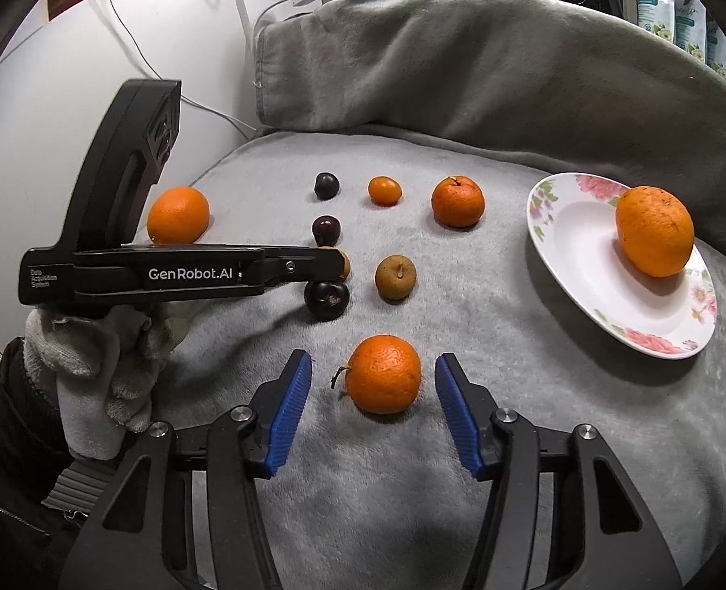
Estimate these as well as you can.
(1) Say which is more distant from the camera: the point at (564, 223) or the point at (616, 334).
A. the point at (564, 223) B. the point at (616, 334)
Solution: A
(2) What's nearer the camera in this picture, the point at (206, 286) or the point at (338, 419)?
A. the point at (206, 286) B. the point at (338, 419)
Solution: A
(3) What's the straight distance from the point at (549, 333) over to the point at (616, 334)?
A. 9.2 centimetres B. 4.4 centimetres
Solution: B
